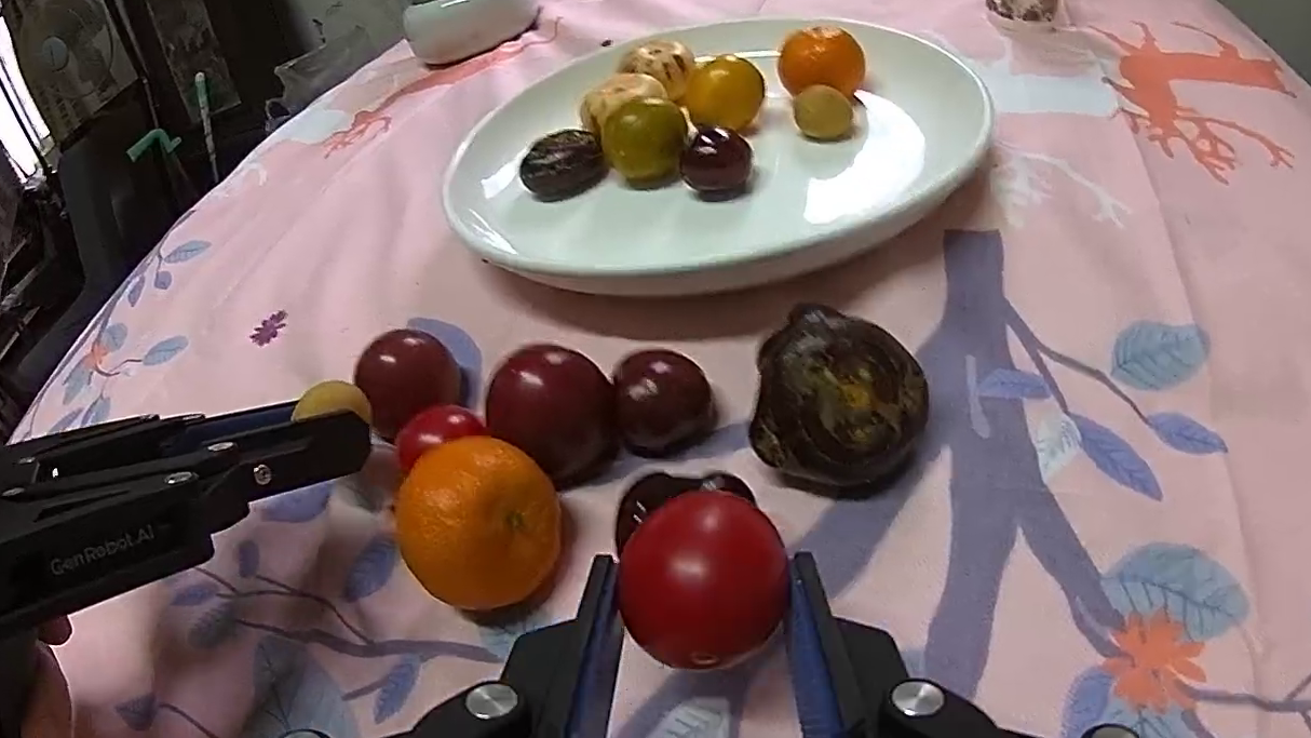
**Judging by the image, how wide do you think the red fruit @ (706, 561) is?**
3.0 centimetres.

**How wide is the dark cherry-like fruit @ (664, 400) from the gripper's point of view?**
2.7 centimetres.

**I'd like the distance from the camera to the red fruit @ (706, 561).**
10.9 centimetres.

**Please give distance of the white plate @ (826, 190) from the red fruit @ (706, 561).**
20.3 centimetres.

